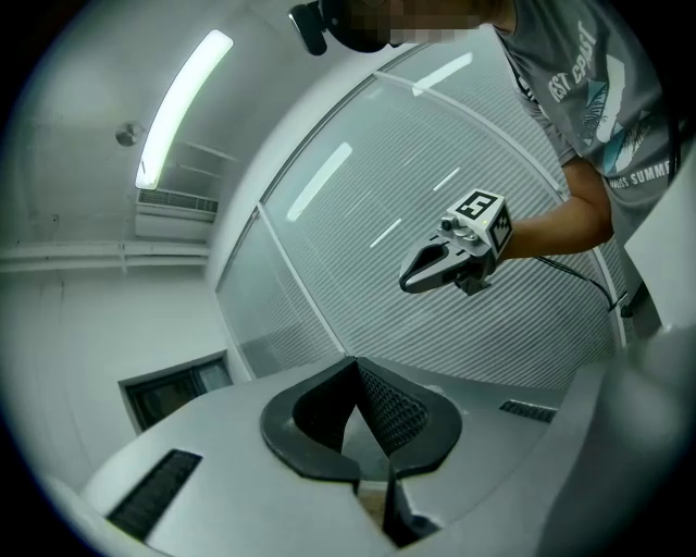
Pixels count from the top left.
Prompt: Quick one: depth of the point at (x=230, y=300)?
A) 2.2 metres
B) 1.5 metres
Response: B

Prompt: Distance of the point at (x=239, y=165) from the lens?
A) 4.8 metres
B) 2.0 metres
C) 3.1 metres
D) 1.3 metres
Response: D

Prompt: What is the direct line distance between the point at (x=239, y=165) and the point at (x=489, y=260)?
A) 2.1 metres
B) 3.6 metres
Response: A

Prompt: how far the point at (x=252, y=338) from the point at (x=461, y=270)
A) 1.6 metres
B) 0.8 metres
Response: A

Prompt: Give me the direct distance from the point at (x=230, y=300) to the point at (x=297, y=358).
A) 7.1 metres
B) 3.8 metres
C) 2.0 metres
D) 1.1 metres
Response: D

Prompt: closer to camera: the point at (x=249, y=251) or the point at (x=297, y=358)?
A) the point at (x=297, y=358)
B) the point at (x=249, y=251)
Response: A

